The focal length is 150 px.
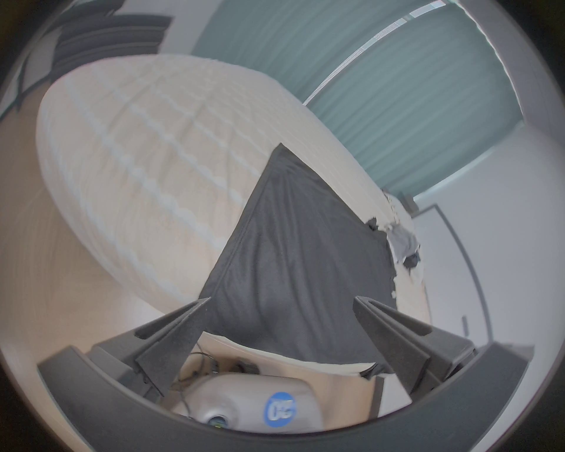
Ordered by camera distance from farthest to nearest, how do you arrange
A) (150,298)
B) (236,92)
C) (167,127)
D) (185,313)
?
1. (236,92)
2. (167,127)
3. (150,298)
4. (185,313)

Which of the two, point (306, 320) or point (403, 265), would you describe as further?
point (403, 265)

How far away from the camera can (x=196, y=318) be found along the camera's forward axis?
0.07 m

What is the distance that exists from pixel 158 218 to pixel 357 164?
1329mm

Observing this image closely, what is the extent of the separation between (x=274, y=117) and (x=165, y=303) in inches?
22.94

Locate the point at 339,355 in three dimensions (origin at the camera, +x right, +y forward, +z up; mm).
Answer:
(98, 202, -220)

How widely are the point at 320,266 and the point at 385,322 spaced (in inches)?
8.04

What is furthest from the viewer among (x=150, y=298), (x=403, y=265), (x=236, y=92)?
(x=403, y=265)

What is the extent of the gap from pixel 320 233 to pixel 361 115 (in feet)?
5.28

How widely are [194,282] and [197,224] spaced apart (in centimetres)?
6.6

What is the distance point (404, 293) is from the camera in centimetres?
55.0

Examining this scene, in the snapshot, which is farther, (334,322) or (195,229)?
(334,322)

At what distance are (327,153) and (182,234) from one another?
0.69m

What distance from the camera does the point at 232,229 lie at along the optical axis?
0.19 metres

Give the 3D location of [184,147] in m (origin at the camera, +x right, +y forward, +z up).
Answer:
(-0.149, 0.194, 0.121)

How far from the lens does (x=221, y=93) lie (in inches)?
13.18

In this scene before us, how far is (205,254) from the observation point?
0.16 m

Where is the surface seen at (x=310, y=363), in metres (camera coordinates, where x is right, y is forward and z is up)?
(0.046, 0.195, -0.225)

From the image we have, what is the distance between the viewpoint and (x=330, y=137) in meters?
0.93

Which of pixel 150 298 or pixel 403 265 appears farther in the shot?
pixel 403 265

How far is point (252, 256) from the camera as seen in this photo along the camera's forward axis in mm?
188

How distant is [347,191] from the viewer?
22.23 inches

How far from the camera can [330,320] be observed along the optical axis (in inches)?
8.59
